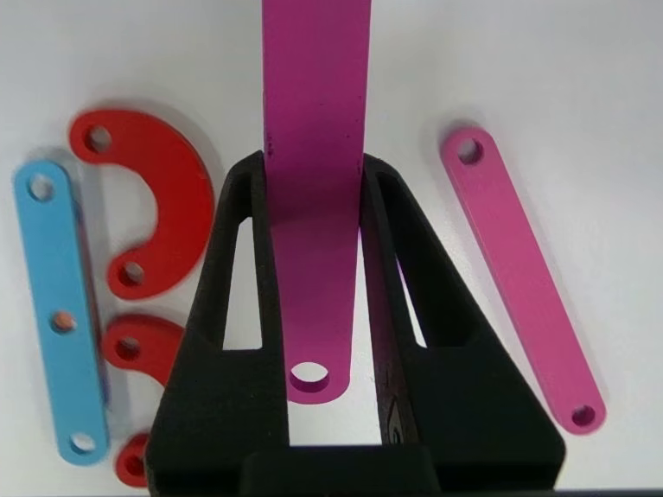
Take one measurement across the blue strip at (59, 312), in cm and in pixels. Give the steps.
Real span ≈ 2.0 cm
Endpoints: (36, 317), (88, 308)
Span in the image = √((88 - 36)² + (317 - 308)²) = 53 px
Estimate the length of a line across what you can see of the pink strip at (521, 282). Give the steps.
Real span ≈ 1.9 cm
Endpoints: (498, 292), (548, 271)
Span in the image = √((548 - 498)² + (292 - 271)²) = 54 px
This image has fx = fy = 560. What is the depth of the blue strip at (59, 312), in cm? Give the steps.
Depth = focal length · real span / span in the image = 560 · 2.0 / 53 = 21.1 cm
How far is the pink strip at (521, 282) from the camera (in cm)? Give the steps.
Depth = focal length · real span / span in the image = 560 · 1.9 / 54 = 19.7 cm
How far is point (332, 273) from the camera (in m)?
0.130
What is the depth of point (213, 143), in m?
0.202
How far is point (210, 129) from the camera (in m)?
0.201
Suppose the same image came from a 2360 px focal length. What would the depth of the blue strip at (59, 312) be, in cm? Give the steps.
Depth = focal length · real span / span in the image = 2360 · 2.0 / 53 = 89.1 cm
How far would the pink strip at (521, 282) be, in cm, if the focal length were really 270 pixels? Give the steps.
Depth = focal length · real span / span in the image = 270 · 1.9 / 54 = 9.5 cm
